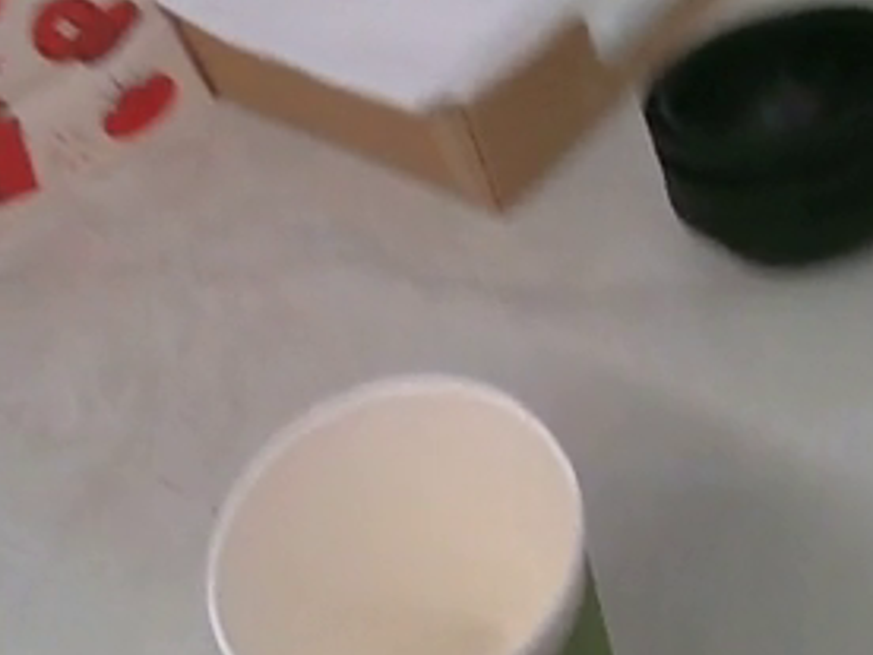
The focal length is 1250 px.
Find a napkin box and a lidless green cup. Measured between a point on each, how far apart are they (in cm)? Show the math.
Napkin box: pixel (491, 143), depth ≈ 47.1 cm
Lidless green cup: pixel (400, 577), depth ≈ 32.3 cm
Offset in the image plane ≈ 14.1 cm
Depth offset = 47.1 - 32.3 = 14.8 cm
Total distance = √(offset in the image plane² + depth offset²) = √(14.1² + 14.8²) = 20.4 cm
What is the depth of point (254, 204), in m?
0.557
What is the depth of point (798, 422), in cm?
38.3
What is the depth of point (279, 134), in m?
0.585
